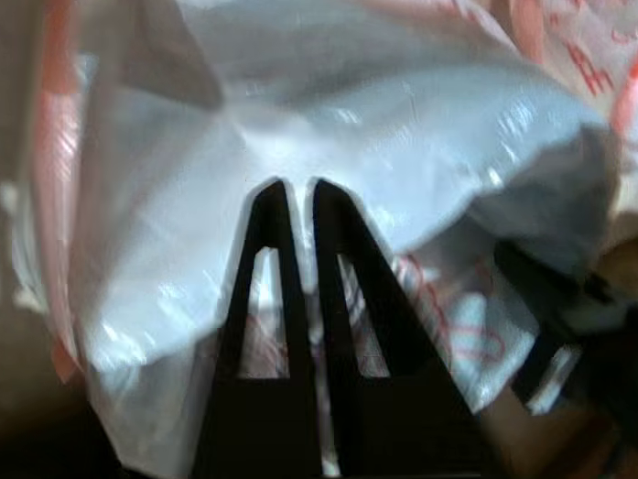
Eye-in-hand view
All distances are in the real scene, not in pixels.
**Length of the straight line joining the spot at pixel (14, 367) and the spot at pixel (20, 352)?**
It comes to 2.2 cm.

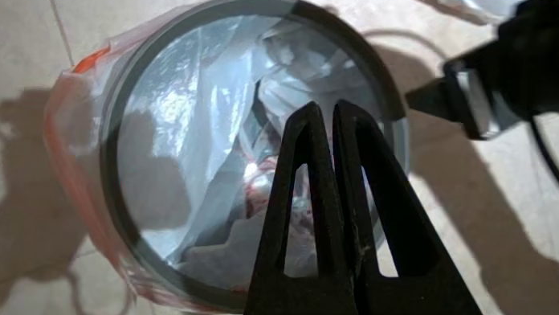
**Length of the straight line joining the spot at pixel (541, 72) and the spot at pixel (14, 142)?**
It comes to 60.7 cm.

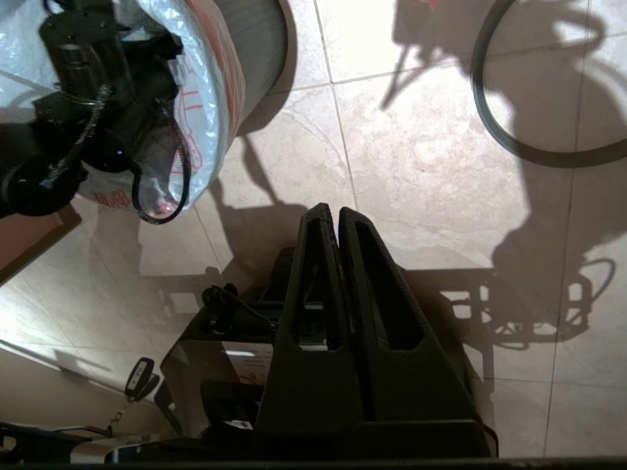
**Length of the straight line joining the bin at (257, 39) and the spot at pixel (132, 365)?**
It comes to 101.4 cm.

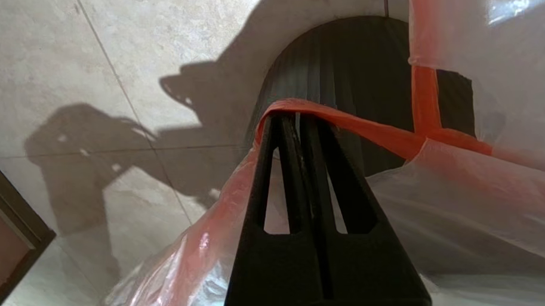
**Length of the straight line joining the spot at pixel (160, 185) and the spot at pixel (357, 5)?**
It comes to 37.3 cm.

